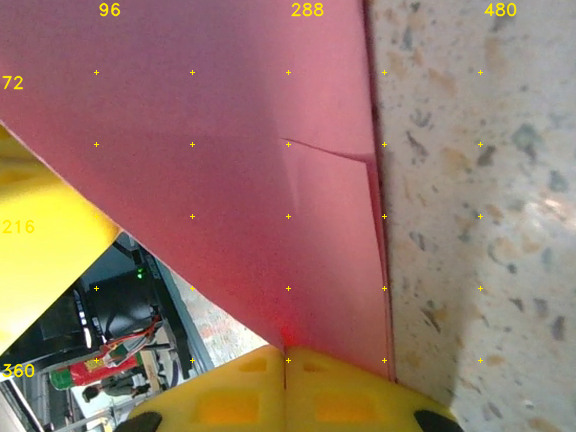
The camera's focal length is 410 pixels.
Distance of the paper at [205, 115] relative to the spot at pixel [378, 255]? approximately 3.8 cm
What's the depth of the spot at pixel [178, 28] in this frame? approximately 6.6 cm
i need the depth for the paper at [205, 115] approximately 7.1 cm
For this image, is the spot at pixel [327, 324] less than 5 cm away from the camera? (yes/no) no
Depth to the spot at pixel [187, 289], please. approximately 27.6 cm
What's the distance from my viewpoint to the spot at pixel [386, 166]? approximately 6.1 cm
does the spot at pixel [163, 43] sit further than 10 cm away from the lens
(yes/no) no
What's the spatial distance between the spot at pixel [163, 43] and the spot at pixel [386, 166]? approximately 4.1 cm
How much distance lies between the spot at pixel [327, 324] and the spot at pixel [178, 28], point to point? approximately 6.1 cm
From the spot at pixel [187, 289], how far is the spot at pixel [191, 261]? approximately 20.5 cm
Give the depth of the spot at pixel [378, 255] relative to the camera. approximately 6.7 cm
